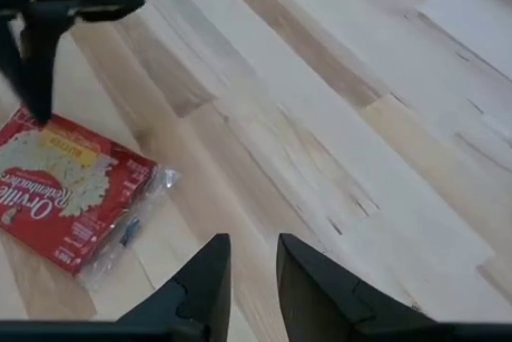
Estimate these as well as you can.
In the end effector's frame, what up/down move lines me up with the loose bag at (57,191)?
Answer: The gripper should go 5.1 cm down.
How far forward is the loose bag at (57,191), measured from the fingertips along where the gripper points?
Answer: Looks like 18.3 cm.
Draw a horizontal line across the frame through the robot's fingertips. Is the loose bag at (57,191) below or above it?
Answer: In the frame, the loose bag at (57,191) is above the robot's fingertips.
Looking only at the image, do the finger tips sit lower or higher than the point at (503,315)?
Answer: In the image, the finger tips appear higher than the point at (503,315).
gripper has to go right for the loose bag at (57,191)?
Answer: No.
